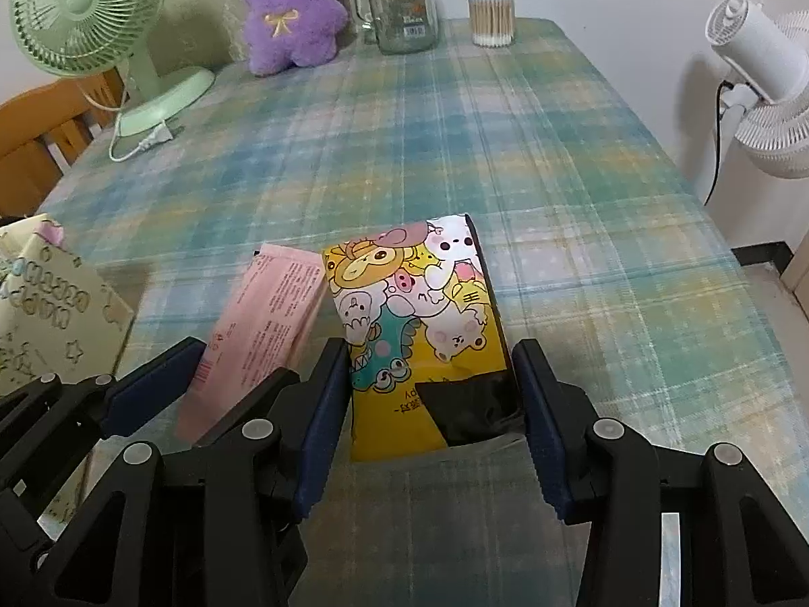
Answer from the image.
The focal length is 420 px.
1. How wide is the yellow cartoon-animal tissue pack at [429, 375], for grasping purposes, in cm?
4.2 cm
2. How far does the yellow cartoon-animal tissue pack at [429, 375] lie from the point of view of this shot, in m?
0.105 m
